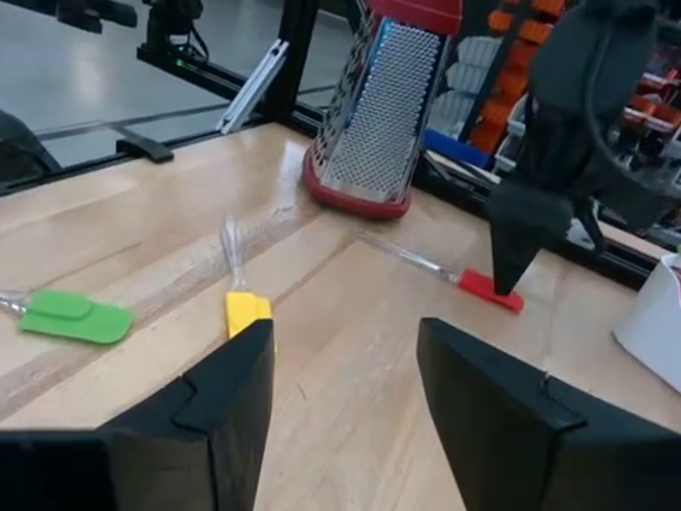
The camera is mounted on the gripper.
1. In the actual world, point column 278, row 419 is how far from point column 277, row 368?
(A) 6cm
(B) 11cm
(C) 4cm
(C) 4cm
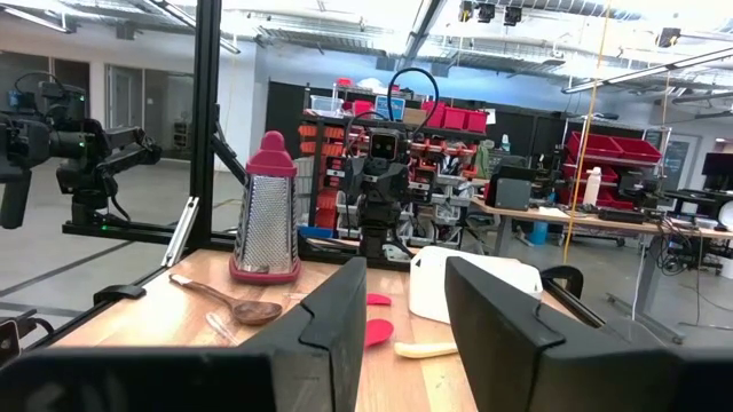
2. In the actual world, point column 238, row 47 is how far from point column 583, row 199?
(A) 479cm
(B) 280cm
(A) 479cm
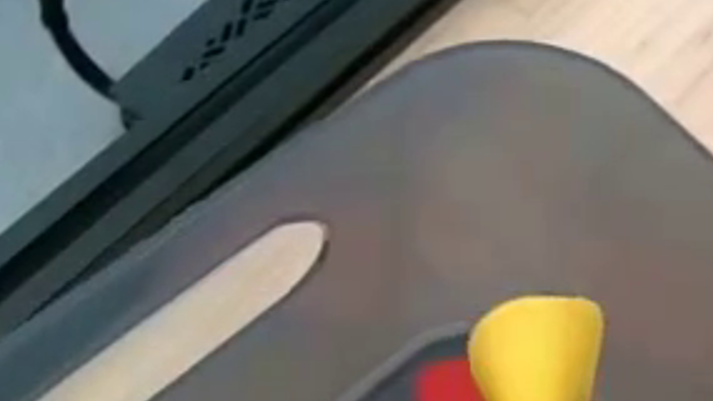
3. In the actual world, point column 419, row 279 is how far from point column 504, row 394?
(A) 4cm
(B) 8cm
(C) 15cm
(B) 8cm
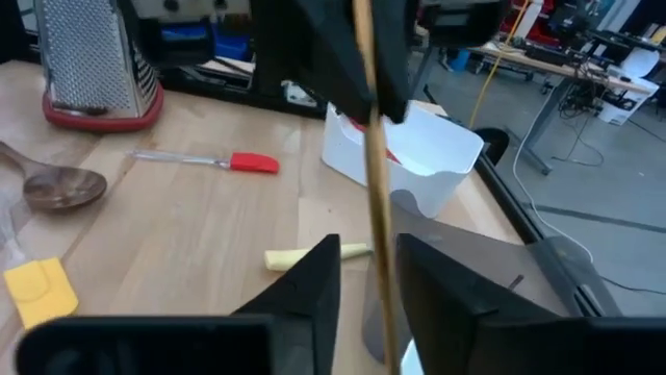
4. In the actual world, point column 648, row 167 is how far from point column 435, row 86?
(A) 225cm
(B) 337cm
(A) 225cm
